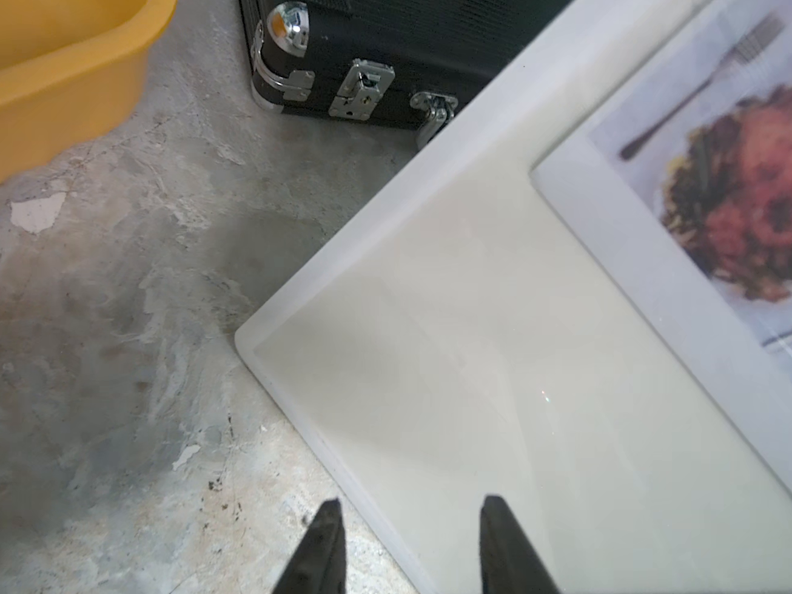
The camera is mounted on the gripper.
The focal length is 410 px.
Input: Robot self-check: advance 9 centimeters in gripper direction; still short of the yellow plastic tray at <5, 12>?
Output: Yes
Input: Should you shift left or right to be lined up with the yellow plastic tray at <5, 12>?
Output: left
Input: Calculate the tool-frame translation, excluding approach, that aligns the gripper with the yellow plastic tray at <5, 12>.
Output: 18.3 centimeters to the left, then 10.6 centimeters up
